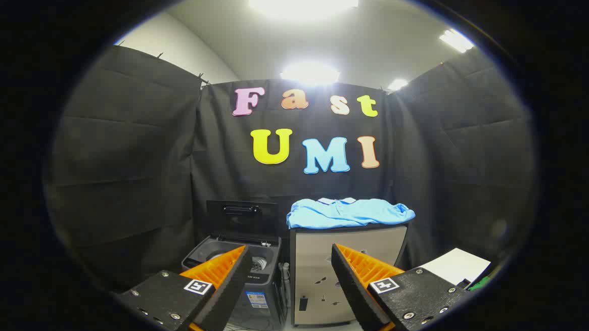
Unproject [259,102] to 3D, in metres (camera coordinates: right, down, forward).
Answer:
(-0.292, -0.604, 1.271)

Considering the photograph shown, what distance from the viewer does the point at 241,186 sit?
3.840ft

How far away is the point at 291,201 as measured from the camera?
1.199 m

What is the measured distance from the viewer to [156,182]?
710 mm

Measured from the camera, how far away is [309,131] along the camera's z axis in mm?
1293

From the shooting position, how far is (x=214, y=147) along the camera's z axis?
1.113 m

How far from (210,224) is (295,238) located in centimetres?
48.0

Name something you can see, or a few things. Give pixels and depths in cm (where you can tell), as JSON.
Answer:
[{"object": "light blue folded polo shirt", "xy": [349, 214], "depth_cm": 47.1}, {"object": "dark grey top-loading washing machine", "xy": [263, 296], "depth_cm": 40.6}, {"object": "white flat sheet", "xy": [457, 265]}, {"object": "black cloth booth wall", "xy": [134, 156]}, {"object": "beige box-shaped cabinet", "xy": [320, 273], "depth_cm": 43.2}]

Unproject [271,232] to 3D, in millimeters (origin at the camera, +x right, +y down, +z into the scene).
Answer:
(-102, 330, 659)

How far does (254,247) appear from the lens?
2.052 ft

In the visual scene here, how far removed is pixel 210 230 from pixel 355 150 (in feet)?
3.858

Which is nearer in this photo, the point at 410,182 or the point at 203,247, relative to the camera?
the point at 203,247

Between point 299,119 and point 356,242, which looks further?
point 299,119

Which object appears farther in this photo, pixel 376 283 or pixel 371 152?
pixel 371 152

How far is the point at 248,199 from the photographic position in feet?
3.828

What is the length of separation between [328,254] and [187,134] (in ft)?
4.001

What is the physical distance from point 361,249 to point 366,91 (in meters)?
1.589

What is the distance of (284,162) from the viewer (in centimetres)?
125.7
